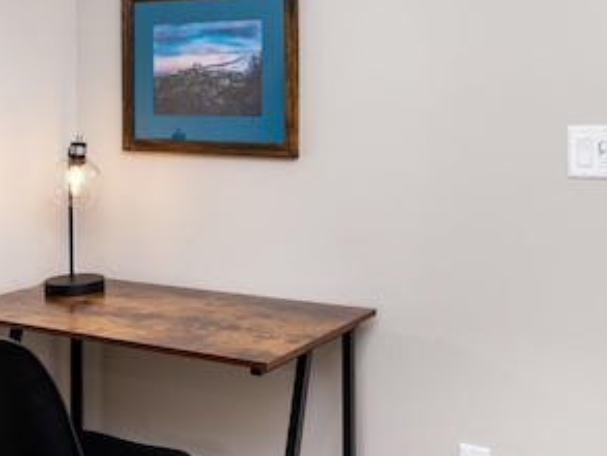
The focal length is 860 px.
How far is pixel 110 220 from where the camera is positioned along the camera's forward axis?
2773 mm

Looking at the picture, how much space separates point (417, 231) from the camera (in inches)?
88.5

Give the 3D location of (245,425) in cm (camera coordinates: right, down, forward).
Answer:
(-17, 57, 257)

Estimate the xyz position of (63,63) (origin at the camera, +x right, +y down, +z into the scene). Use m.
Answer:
(-0.78, -0.53, 2.75)

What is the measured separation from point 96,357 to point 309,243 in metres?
0.91

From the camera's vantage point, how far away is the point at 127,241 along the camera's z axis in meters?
2.74

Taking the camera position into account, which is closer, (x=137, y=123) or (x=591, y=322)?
(x=591, y=322)

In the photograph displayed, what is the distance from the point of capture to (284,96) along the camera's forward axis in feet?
7.82

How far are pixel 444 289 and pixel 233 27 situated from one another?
957 millimetres

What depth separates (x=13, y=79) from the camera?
8.45ft

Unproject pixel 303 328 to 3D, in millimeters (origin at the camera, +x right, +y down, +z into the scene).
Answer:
(1, 243, 2120)

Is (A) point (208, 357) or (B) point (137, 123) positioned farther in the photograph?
(B) point (137, 123)

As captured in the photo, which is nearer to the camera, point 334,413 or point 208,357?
point 208,357

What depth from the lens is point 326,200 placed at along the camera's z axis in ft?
7.79

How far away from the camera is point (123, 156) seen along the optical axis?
8.96 ft

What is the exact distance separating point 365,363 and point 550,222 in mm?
636

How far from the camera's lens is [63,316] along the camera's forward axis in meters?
2.29

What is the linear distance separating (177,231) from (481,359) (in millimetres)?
1003

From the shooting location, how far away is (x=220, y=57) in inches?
97.7

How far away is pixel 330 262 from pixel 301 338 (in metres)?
0.40

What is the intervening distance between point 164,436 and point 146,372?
0.67 feet
